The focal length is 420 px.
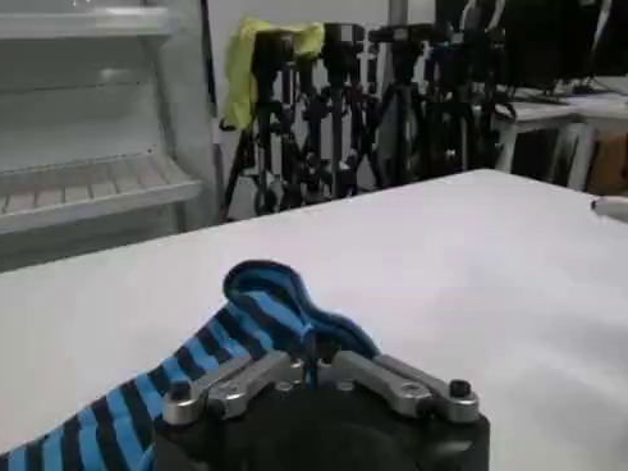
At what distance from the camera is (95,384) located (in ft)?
1.011

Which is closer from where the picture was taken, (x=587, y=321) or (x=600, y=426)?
(x=600, y=426)

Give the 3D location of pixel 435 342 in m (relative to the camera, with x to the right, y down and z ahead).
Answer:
(0.100, 0.089, 0.360)

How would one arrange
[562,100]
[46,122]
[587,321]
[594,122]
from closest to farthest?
[587,321] < [46,122] < [594,122] < [562,100]

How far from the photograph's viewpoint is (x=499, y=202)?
26.56 inches

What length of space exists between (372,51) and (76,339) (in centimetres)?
144.6

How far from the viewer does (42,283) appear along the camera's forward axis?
1.466 ft

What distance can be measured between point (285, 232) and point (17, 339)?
0.329m

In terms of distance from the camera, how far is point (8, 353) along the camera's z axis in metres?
0.339

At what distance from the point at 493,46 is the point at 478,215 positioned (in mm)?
1083

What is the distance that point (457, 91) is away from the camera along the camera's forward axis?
1508 mm

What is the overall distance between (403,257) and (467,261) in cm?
7.0

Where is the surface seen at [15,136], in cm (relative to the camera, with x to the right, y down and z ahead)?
(-79.5, -26.5, 106.2)

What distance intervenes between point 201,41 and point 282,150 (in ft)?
1.211

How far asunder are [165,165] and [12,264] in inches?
20.78

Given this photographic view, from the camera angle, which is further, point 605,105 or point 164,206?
point 605,105

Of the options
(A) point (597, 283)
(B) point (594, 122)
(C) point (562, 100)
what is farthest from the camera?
(C) point (562, 100)

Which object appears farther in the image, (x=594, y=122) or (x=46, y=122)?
(x=594, y=122)

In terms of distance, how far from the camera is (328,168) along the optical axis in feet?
4.433

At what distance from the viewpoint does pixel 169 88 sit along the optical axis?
43.82 inches

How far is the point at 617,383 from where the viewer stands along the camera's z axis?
1.047 feet

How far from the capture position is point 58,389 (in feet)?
0.995

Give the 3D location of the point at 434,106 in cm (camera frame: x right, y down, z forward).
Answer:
(41.4, -44.7, 150.8)
